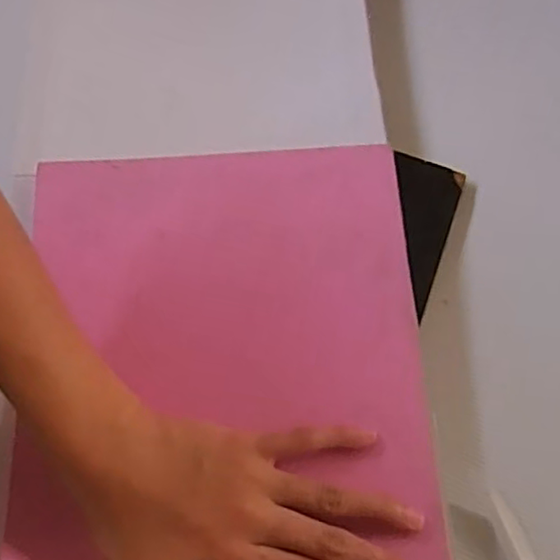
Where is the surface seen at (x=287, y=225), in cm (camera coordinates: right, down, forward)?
(0.6, -3.2, 38.6)

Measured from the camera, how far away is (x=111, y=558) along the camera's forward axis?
310 mm

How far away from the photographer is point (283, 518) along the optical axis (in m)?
0.313

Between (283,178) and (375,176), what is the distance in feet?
0.185

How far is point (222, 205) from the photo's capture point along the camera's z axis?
0.397 m

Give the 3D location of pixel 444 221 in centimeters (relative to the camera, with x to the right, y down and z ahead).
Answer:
(11.5, -4.0, 44.2)

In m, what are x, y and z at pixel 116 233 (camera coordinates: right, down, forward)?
(-0.095, -0.028, 0.395)

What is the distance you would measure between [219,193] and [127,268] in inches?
2.79

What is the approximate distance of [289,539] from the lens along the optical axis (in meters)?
0.309

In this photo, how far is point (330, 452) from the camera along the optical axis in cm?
34.0

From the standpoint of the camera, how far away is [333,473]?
0.336 meters

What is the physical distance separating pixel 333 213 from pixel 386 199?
3.3 cm

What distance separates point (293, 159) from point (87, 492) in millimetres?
222

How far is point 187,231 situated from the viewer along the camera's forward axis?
39.2 centimetres

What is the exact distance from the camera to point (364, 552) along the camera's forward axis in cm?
30.7

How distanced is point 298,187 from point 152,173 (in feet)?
0.296

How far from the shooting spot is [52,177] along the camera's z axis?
41.3 centimetres

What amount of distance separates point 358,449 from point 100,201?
0.211 meters
